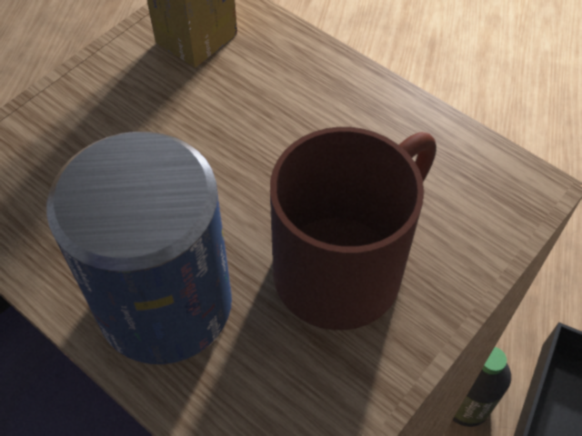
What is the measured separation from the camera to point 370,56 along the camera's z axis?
1369mm

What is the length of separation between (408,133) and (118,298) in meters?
0.234

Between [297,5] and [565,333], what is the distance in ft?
2.622

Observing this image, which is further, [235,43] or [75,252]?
[235,43]

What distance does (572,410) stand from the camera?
100.6 cm

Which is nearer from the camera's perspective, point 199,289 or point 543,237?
point 199,289

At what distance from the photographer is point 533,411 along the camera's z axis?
93.1 centimetres

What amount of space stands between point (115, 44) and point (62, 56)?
908 millimetres

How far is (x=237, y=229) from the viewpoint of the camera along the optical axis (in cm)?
44.2

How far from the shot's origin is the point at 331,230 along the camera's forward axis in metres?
0.437

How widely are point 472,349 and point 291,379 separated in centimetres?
12.6

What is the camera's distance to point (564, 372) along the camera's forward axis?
3.396ft

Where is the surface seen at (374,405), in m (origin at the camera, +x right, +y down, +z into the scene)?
(0.043, 0.097, 0.384)

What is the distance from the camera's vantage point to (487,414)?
3.167ft

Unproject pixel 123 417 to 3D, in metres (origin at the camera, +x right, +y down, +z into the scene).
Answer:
(-0.118, 0.141, 0.526)

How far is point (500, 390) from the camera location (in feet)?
2.960

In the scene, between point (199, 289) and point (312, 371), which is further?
point (312, 371)
